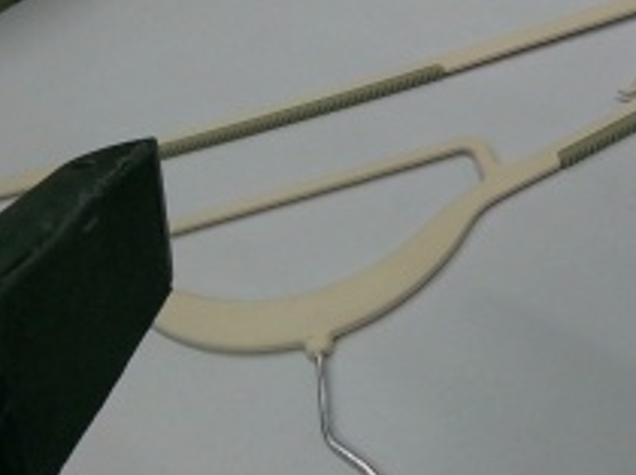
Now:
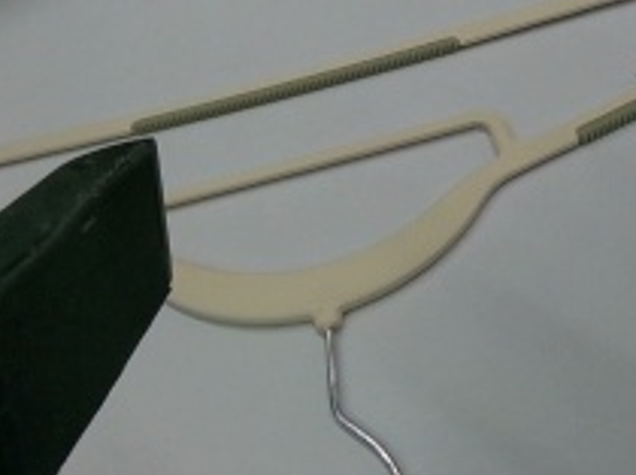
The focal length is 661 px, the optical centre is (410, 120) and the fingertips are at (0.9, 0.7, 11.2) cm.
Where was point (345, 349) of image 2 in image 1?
[336, 374]
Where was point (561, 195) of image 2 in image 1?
[545, 217]
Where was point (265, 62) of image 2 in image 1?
[256, 92]
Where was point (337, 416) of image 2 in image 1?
[328, 440]
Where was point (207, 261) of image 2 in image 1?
[200, 290]
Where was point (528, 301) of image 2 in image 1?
[516, 320]
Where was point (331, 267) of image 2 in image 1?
[322, 293]
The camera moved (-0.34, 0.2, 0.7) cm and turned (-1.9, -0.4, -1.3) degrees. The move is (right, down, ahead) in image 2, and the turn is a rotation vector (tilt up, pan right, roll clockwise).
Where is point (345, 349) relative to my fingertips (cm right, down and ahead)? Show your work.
Match in image 1: (336, 374)
Lens distortion: small
Corrected for the turn = (336, 374) rotated by (1.9, 0.4, 1.3) degrees = (336, 347)
Parallax in x = 336 - 345 = -9 px, too small to triangulate
Estimated depth ~ 19.8 cm
Right of the camera = (x - centre x) * depth / focal length = (345 - 410) * 19.8 / 661 = -1.9 cm
Down from the camera = (y - centre y) * depth / focal length = (349 - 120) * 19.8 / 661 = 6.9 cm
Offset = (right, down, depth) - fingertips = (-1.9, 6.9, 19.8) - (0.9, 0.7, 11.2) = (-2.8, 6.2, 8.6) cm
Between the fingers? no
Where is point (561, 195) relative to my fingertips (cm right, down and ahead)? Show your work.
Match in image 1: (545, 217)
Lens distortion: small
Corrected for the turn = (545, 217) rotated by (1.9, 0.4, 1.3) degrees = (547, 198)
Parallax in x = 547 - 561 = -14 px
Pixels from centre = 547 - 410 = 137 px
Depth = (focal length * move right - pixels from centre * move ahead) / parallax = (661 * (-0.34) - 137 * 0.7) / (-14) = (-224.74 - 95.9) / (-14) = -320.64 / (-14) = 22.9 cm
Right of the camera = (x - centre x) * depth / focal length = (561 - 410) * 22.9 / 661 = 5.2 cm
Down from the camera = (y - centre y) * depth / focal length = (195 - 120) * 22.9 / 661 = 2.6 cm
Offset = (right, down, depth) - fingertips = (5.2, 2.6, 22.9) - (0.9, 0.7, 11.2) = (4.3, 1.9, 11.7) cm
Between the fingers? no
